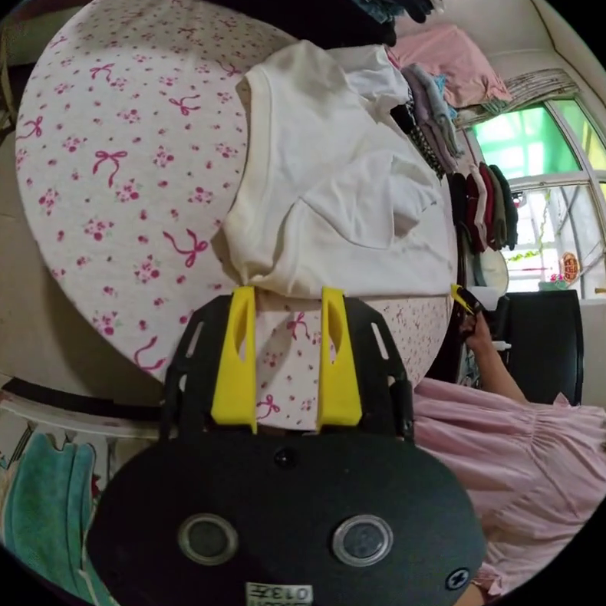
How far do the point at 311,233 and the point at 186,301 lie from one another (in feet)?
0.481

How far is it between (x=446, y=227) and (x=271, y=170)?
0.819 metres

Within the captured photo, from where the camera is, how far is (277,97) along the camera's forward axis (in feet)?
0.650

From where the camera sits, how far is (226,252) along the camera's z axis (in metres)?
0.173

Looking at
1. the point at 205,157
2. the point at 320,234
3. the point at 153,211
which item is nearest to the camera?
the point at 153,211

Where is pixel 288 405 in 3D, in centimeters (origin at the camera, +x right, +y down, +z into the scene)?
(-1.5, 11.3, 22.3)

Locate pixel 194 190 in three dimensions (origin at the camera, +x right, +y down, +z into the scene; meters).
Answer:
(-0.090, -0.093, 0.150)

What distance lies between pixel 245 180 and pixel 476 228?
1.095 meters

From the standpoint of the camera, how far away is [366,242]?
0.302m

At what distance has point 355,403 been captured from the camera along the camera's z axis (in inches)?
2.69

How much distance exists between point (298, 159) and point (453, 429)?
50.4 centimetres

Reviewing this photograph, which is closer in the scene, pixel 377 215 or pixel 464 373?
pixel 377 215

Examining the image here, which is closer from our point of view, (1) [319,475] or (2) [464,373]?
(1) [319,475]

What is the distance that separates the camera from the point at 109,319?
11.4 cm

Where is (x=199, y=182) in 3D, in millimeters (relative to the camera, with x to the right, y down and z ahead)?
(-87, -102, 152)

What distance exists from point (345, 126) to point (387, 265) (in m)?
0.250

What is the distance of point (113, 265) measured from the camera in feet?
0.375

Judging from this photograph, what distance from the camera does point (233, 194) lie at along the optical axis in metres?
0.174

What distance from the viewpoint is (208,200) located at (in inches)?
6.26

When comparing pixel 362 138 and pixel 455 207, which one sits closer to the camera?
pixel 362 138

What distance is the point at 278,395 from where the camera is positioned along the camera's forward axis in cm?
21.5

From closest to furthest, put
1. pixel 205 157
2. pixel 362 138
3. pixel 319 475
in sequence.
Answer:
pixel 319 475 → pixel 205 157 → pixel 362 138

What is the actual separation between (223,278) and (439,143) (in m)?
0.830
